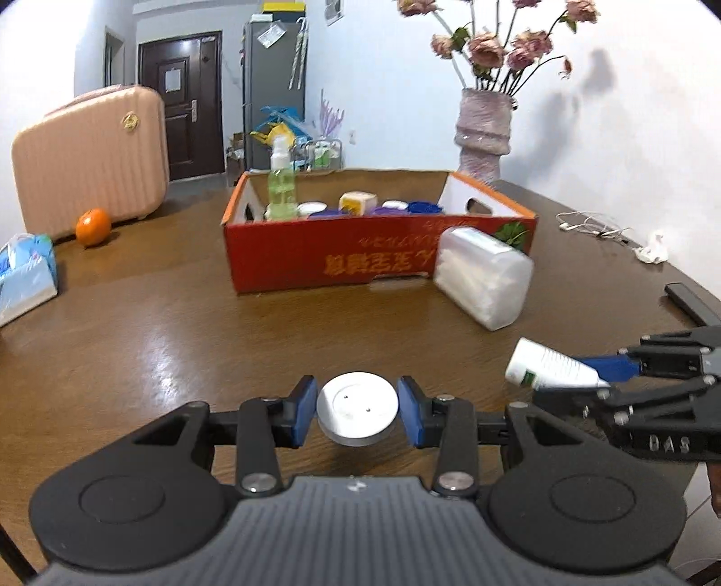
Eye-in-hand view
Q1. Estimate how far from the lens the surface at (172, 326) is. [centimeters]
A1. 25.6

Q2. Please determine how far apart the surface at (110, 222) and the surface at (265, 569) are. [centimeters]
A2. 56.1

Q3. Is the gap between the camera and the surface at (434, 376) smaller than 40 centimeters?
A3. yes

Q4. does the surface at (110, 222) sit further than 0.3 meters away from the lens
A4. yes

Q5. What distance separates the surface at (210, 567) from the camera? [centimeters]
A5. 3.5

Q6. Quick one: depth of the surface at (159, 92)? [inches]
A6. 126.9

